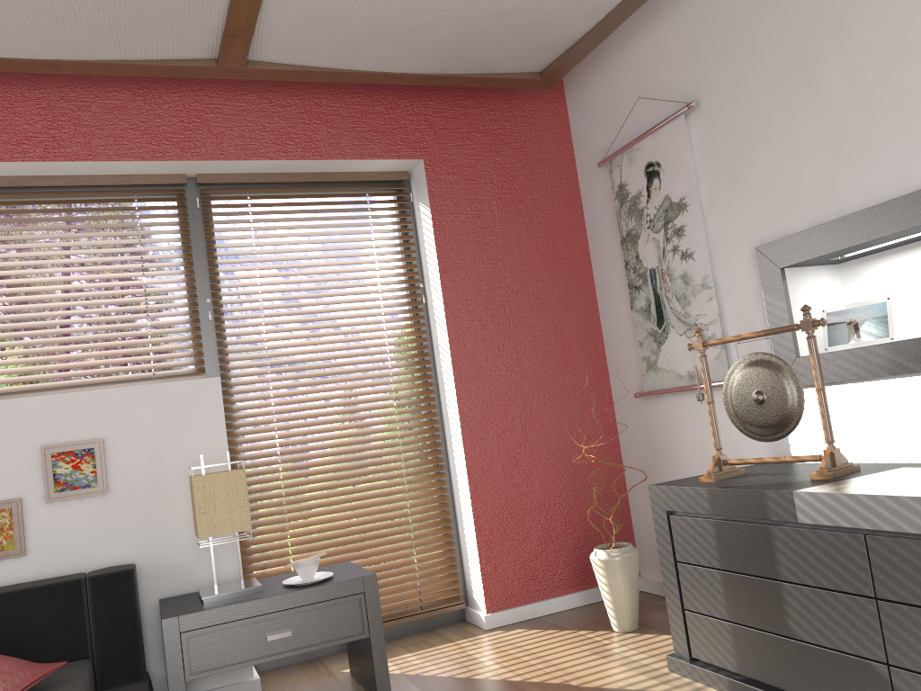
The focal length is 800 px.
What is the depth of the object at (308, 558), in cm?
281.7
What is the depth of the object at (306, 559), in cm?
279.3
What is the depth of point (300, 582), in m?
2.798
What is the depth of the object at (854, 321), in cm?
263.7
